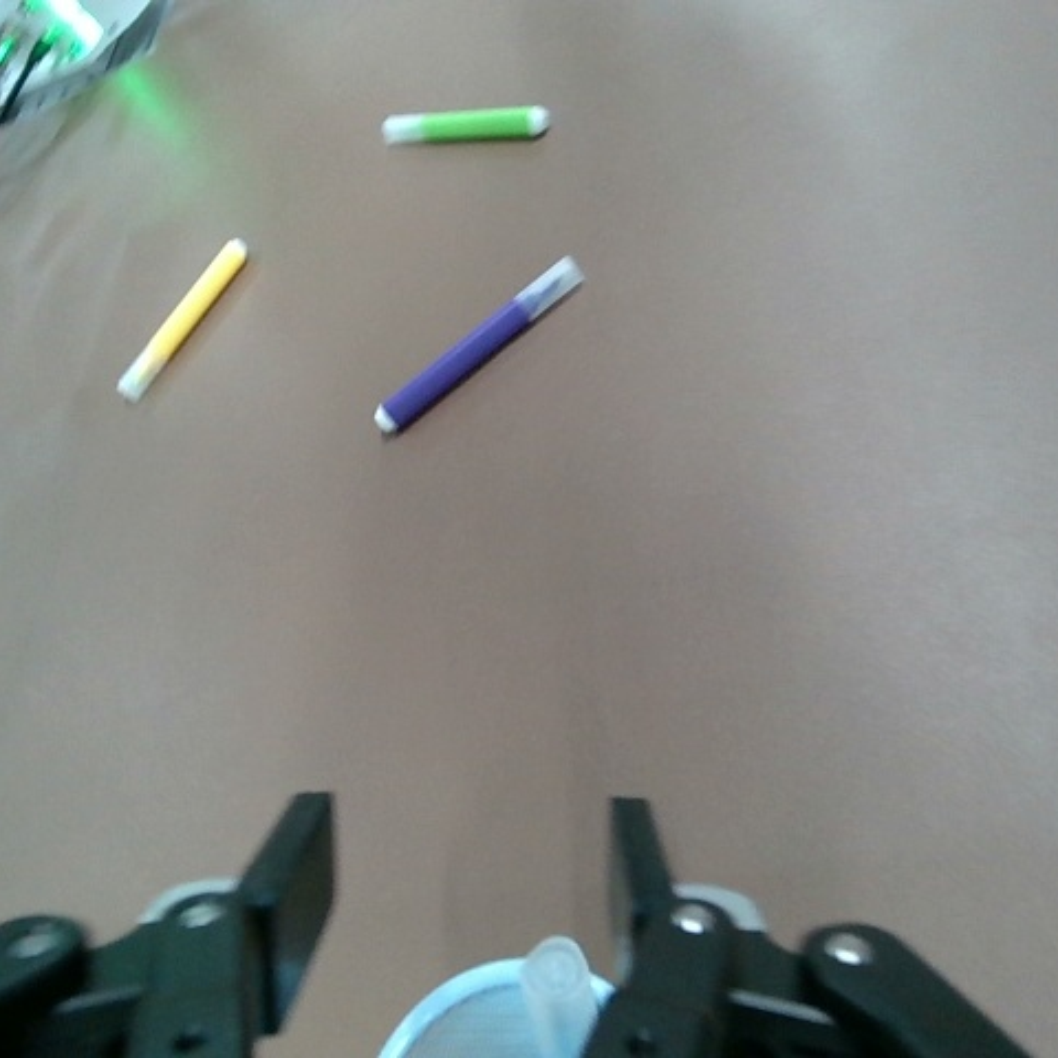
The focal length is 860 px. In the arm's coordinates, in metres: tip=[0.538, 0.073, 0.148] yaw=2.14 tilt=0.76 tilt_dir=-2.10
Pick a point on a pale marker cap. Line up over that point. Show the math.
Pale marker cap: at (558, 970)
Going straight down, the gripper lands at: (680, 924)
Gap right in the picture ≈ -0.007 m
Gap up in the picture ≈ -0.019 m
Picture right, in the arm's axes = (cos(yaw), sin(yaw)) = (cos(2.14), sin(2.14)) = (-0.539, 0.842)
Picture up, in the arm's axes = (-sin(yaw), cos(yaw)) = (-0.842, -0.539)
Move = gap right × picture right + gap up × picture up = -0.007 × (-0.539, 0.842) + (-0.019) × (-0.842, -0.539) = (0.020, 0.004) m
New position = tip + move = (0.538, 0.073) + (0.020, 0.004) = (0.558, 0.077) m
Length of the move = √(0.020² + 0.004²) = 0.02040 m
Lined up already (within 0.02 m)? 0.02040 ≥ 0.02, so no
